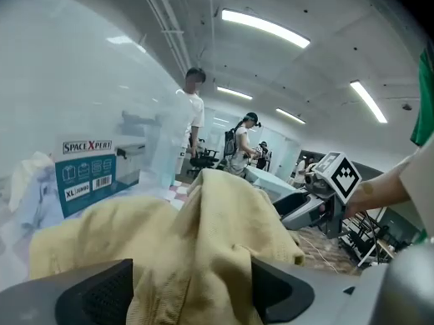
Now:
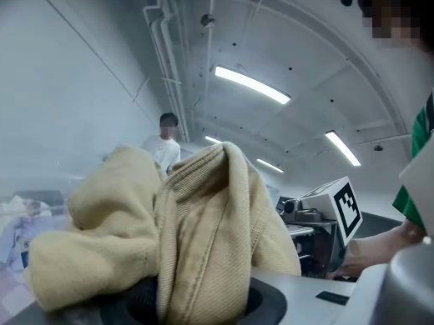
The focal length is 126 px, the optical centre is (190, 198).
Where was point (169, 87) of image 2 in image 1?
[170, 38]
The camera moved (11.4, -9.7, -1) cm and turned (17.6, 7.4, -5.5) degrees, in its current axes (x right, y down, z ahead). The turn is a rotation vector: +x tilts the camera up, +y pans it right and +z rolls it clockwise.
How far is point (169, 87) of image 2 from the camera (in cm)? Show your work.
In image 1: (170, 38)
Lens distortion: too large to triangulate
Estimated depth ~ 198.5 cm
